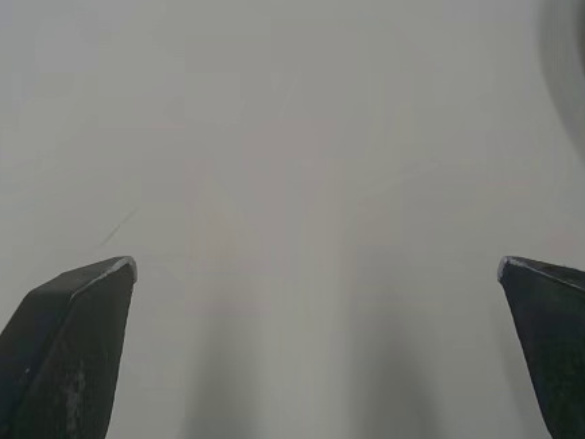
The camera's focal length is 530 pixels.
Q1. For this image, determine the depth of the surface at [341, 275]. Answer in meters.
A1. Roughly 0.155 meters.

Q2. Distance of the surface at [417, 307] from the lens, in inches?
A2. Roughly 5.8 inches.

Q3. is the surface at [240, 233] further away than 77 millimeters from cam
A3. Yes.

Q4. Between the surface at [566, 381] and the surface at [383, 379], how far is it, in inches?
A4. Roughly 2.5 inches.

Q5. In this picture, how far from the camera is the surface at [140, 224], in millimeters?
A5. Roughly 171 millimeters.

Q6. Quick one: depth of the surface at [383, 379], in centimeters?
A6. Roughly 13.8 centimeters.

